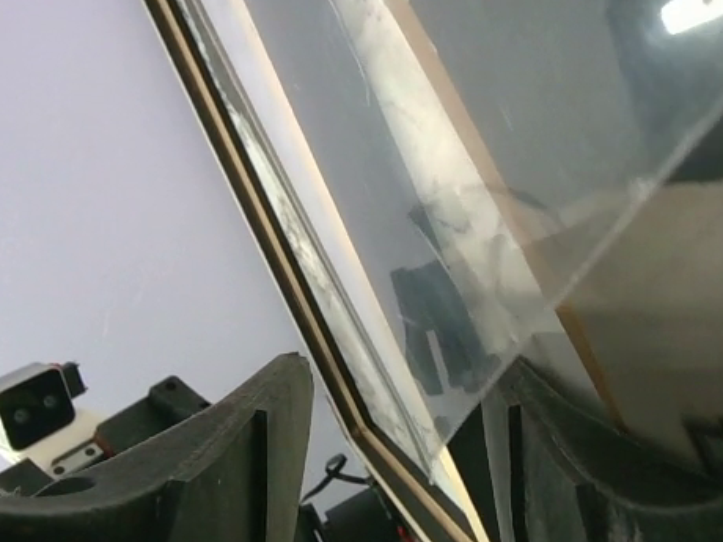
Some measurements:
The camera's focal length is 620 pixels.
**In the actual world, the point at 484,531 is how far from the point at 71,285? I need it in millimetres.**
720

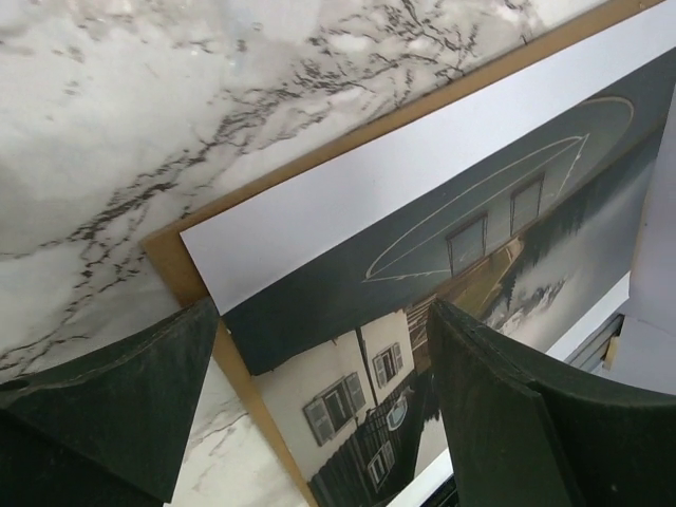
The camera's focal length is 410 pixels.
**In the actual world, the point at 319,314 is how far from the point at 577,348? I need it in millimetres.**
368

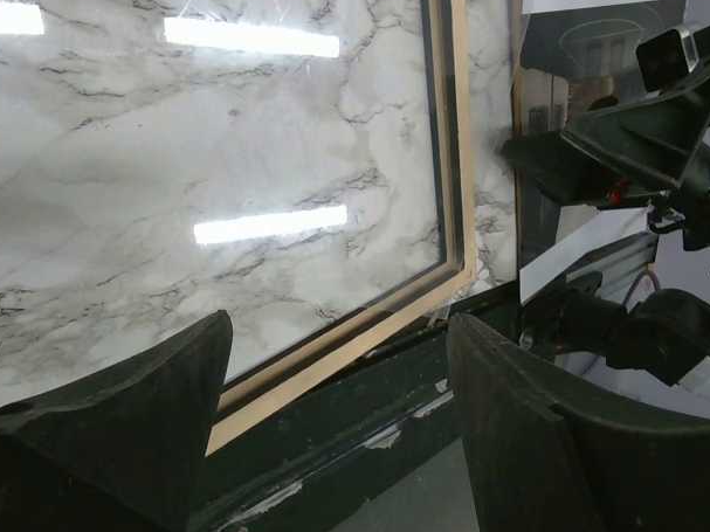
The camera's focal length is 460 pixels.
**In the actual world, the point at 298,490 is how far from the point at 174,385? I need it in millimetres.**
248

